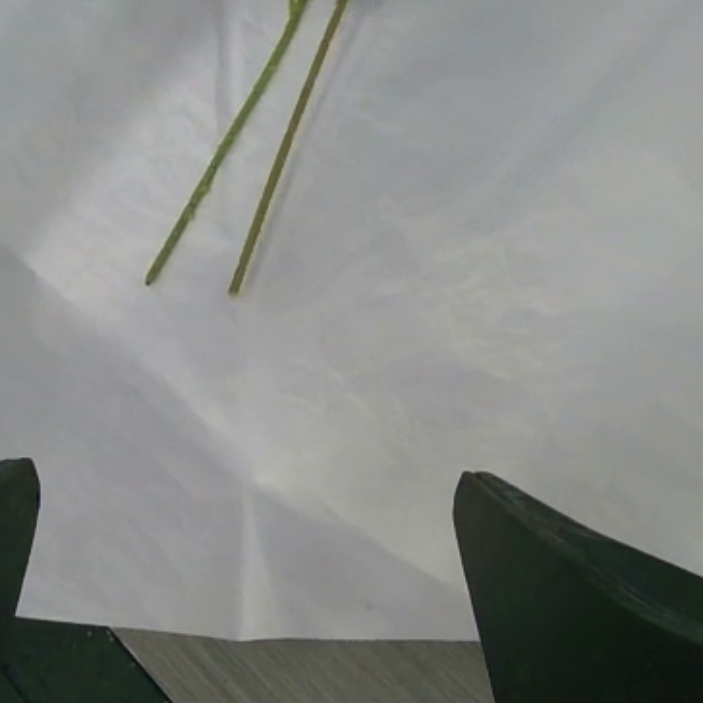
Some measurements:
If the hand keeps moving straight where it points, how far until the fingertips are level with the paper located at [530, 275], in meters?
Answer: About 0.198 m along the axis.
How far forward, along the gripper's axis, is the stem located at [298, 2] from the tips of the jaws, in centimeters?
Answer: Approx. 36.6 cm.
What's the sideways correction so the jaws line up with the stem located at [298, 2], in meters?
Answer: About 0.025 m right, I think.
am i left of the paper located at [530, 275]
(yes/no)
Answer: Yes.
